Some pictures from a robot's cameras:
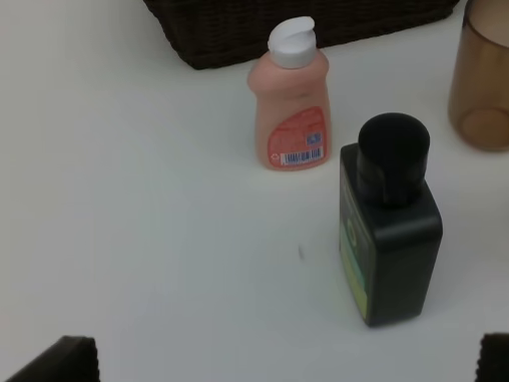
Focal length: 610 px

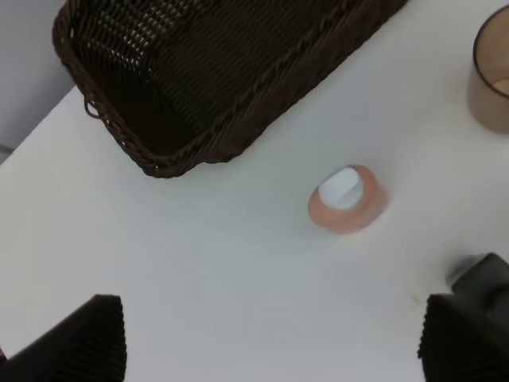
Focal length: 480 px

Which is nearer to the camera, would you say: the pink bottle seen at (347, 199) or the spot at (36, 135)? The pink bottle seen at (347, 199).
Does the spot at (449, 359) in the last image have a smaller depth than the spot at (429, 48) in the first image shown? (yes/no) Yes.
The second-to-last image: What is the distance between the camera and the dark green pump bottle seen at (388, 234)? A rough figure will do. ~28 cm.
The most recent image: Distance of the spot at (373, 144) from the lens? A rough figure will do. ~42 cm.
